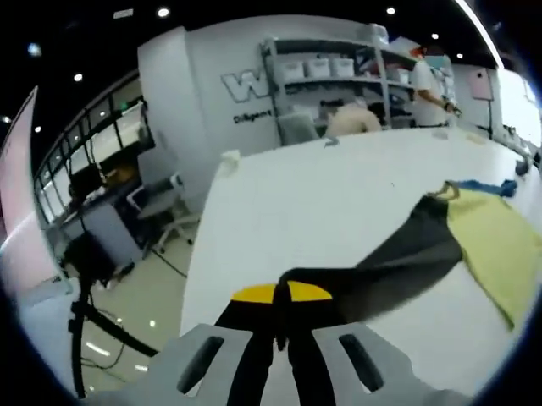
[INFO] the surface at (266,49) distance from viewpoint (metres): 1.64
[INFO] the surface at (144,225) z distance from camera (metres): 1.55
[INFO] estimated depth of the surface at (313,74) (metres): 1.65
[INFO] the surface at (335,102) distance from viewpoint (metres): 2.32
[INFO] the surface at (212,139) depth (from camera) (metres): 2.21
